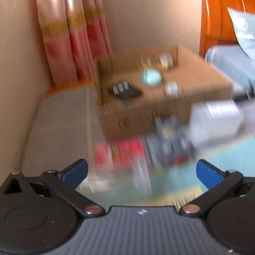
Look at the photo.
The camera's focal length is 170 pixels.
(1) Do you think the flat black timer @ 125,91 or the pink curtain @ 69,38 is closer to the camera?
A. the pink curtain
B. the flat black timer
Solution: B.
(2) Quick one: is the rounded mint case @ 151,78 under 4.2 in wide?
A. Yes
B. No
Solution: A.
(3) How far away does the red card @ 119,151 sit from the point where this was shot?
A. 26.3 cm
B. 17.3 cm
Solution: A.
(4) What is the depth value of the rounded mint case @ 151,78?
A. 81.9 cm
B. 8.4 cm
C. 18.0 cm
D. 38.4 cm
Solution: D.
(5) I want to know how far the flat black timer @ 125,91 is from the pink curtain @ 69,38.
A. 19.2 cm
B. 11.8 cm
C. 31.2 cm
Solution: C.
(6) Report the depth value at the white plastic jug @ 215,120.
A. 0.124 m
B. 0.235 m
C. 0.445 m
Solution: B.
